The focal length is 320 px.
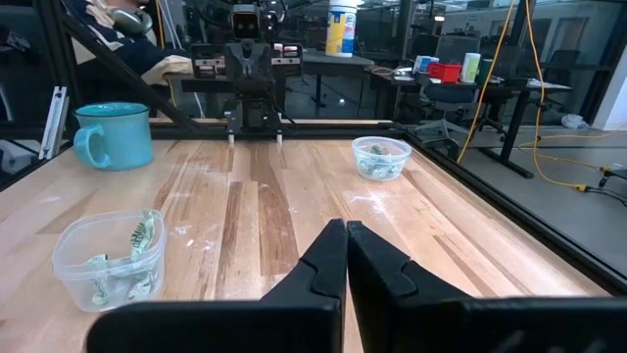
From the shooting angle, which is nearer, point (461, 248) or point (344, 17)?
point (461, 248)

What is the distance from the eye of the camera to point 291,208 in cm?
46.2

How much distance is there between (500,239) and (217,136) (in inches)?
23.19

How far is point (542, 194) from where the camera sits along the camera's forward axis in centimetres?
262.8

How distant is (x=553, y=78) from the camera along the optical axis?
163.67 inches

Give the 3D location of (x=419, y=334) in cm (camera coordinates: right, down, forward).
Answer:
(1.6, 2.4, 4.8)

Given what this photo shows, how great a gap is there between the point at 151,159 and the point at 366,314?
23.69 inches

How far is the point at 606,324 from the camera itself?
36 millimetres

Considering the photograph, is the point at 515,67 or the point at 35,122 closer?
the point at 35,122

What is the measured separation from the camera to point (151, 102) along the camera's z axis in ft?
2.24

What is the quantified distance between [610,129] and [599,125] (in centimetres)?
28.8

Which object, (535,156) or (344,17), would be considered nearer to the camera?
(344,17)

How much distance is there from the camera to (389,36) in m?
3.57

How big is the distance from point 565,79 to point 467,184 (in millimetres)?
4839

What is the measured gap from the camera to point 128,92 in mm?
702

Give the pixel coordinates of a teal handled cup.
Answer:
(114, 135)

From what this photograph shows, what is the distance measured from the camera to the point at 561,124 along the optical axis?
446.0 centimetres

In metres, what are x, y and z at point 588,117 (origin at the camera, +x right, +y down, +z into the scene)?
(3.709, -0.838, 4.325)
